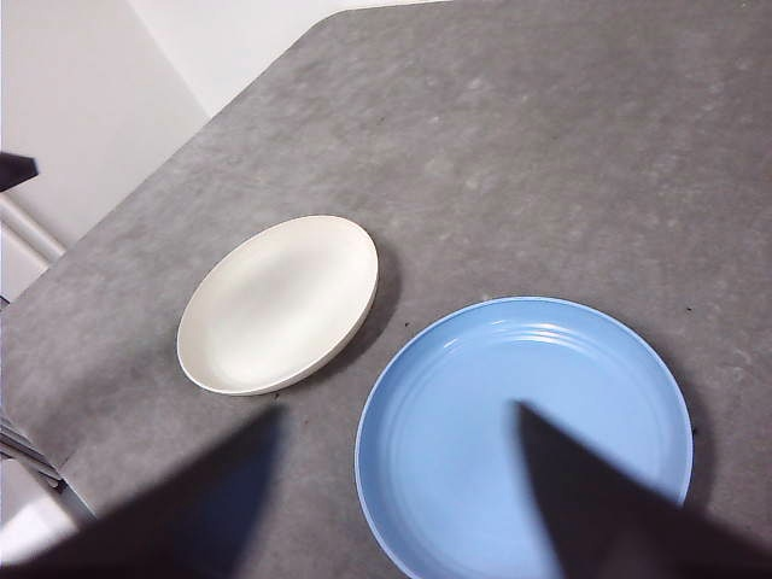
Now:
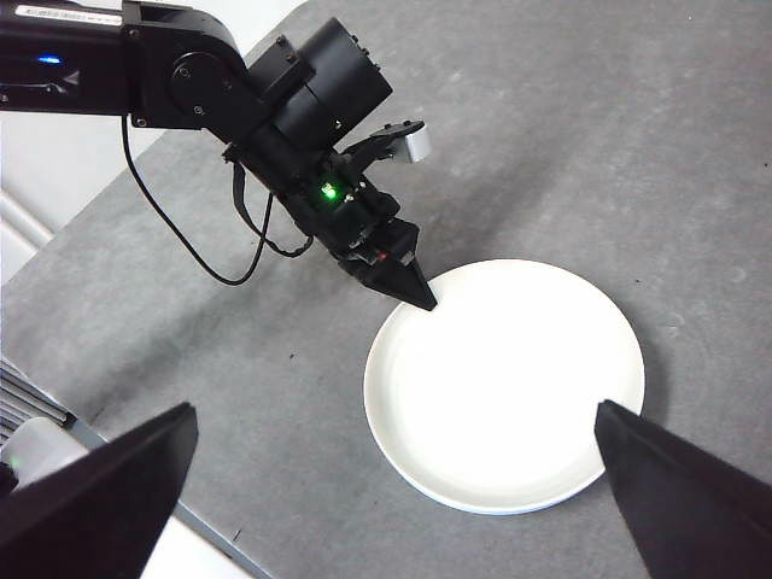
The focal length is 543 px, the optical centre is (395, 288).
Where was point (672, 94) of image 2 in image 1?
[725, 89]
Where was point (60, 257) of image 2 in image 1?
[57, 284]
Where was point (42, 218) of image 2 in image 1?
[68, 246]
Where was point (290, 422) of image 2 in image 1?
hidden
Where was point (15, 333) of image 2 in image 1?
[2, 364]
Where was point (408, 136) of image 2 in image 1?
moved
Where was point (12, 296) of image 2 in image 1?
[6, 324]
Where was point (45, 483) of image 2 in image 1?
on the gripper
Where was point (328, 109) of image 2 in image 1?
moved
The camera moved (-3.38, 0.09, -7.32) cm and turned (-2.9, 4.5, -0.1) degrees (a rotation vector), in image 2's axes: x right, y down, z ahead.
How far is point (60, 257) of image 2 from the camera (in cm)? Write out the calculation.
Same point in image 1: (57, 284)
Lens distortion: small
Without the rotation = (57, 284) rotated by (2.9, -4.5, 0.1) degrees = (-6, 255)
Parallax in x = -6 - 60 = -66 px
Pixels from centre = -6 - 395 = -401 px
Depth = (focal length × move right - pixels from centre × move ahead) / parallax = (543 × (-3.38) - (-401) × (-7.32)) / (-66) = (-1835.34 - 2935.32) / (-66) = -4770.66 / (-66) = 72.3 cm
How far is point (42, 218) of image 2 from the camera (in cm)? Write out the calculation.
Same point in image 1: (68, 246)
Lens distortion: small
Without the rotation = (68, 246) rotated by (2.9, -4.5, 0.1) degrees = (5, 215)
Parallax in x = 5 - 42 = -37 px
Pixels from centre = 5 - 395 = -390 px
Depth = (focal length × move right - pixels from centre × move ahead) / parallax = (543 × (-3.38) - (-390) × (-7.32)) / (-37) = (-1835.34 - 2854.8) / (-37) = -4690.14 / (-37) = 126.8 cm
